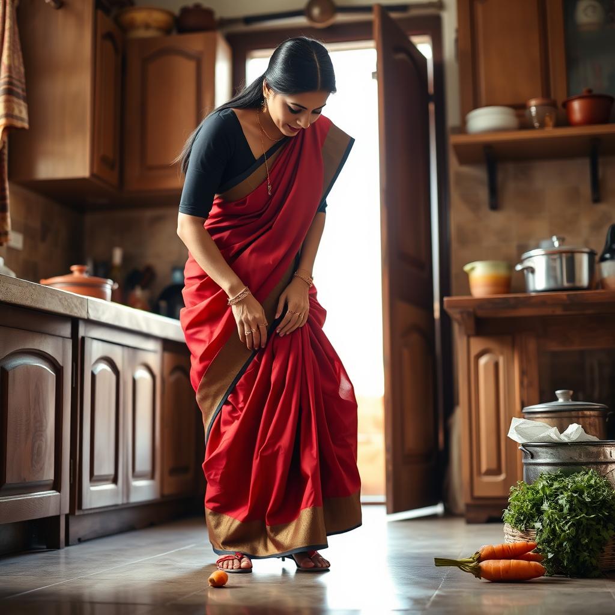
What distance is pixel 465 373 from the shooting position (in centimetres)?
326

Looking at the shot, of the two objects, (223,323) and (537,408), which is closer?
(223,323)

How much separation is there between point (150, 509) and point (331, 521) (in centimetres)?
142

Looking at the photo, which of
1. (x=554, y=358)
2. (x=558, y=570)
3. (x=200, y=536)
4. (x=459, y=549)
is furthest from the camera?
(x=554, y=358)

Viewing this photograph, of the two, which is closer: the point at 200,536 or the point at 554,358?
the point at 200,536

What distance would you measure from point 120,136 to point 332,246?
1119mm

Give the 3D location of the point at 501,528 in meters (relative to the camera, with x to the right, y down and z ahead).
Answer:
(0.69, 0.78, 2.99)

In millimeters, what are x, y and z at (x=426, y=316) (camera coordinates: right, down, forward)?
(524, 38, 3748)

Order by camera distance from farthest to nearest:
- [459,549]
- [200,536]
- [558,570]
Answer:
[200,536]
[459,549]
[558,570]

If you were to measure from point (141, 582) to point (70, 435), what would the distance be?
0.88 meters

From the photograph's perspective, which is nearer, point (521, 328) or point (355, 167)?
point (521, 328)

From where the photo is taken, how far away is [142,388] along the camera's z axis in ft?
10.5

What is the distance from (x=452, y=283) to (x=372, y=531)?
4.25ft

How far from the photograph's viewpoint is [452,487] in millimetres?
3613

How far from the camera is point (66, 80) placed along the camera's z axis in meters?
3.67

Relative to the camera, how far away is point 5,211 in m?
3.28

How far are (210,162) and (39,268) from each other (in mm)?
1982

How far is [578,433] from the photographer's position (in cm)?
221

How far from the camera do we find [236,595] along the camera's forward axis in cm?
174

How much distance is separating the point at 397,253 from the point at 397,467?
878 mm

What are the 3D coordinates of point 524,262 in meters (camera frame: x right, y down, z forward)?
(0.82, -0.17, 3.20)

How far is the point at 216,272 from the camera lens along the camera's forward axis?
2.10 m

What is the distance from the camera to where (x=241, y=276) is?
215 centimetres
